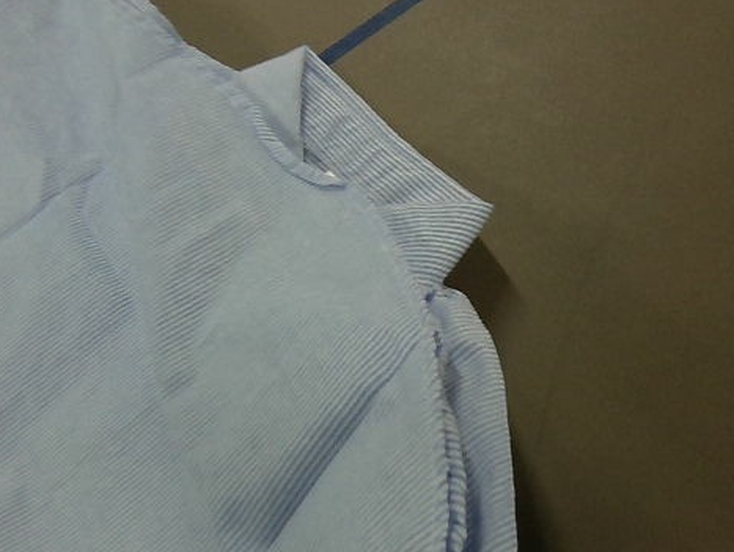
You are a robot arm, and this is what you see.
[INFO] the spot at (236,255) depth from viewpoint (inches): 12.2
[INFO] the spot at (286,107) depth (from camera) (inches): 13.8
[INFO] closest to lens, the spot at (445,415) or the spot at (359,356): spot at (445,415)
